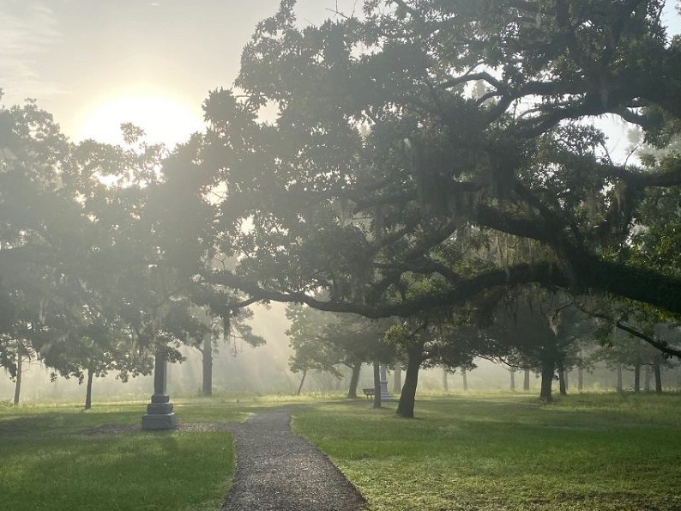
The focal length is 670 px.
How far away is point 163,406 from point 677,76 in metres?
18.5

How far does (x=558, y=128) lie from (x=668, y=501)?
25.8 ft

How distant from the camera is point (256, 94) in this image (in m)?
13.0

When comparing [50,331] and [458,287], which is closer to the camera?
[458,287]

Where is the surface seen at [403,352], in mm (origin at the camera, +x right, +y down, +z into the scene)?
(3335, 5200, 35747)

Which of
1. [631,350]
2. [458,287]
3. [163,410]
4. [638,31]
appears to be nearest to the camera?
[638,31]

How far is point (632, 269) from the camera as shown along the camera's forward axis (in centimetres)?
1270

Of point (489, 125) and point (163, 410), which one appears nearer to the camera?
point (489, 125)

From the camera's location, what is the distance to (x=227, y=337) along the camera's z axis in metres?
19.1

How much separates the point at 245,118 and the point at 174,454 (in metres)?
8.36

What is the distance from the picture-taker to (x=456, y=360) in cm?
3649

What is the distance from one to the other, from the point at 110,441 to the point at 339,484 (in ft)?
32.6

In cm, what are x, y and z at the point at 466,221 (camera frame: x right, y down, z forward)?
(239, -64, 1310)

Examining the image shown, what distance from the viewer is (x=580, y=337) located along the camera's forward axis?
43.5 meters

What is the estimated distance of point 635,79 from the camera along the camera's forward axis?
451 inches

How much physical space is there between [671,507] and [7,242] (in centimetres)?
2199

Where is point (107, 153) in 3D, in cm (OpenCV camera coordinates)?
(-554, -242, 1564)

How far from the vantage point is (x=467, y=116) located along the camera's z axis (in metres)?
12.6

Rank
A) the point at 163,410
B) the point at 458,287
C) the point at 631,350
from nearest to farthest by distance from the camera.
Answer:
the point at 458,287, the point at 163,410, the point at 631,350

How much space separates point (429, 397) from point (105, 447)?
4091cm

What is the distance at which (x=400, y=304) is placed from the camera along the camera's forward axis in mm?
14340

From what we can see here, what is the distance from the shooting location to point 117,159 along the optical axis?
15207mm

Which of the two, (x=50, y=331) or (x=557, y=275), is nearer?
(x=557, y=275)
